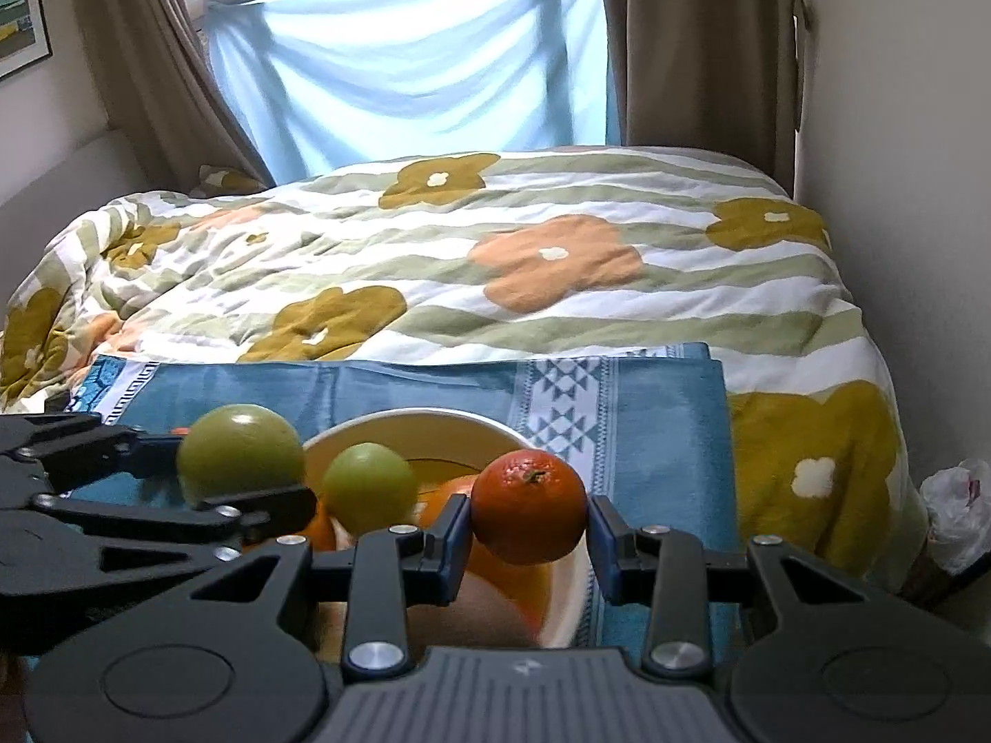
The true width of the small orange seen at column 527, row 497 is 3.0 centimeters.
The z-distance from the camera to the small orange seen at column 527, row 497 is 12.8 centimeters.
As for the bowl and the flowered striped quilt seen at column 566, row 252, the farther away is the flowered striped quilt.
The photo places the cloth seen at column 443, row 56 at a depth of 130.6 centimeters.
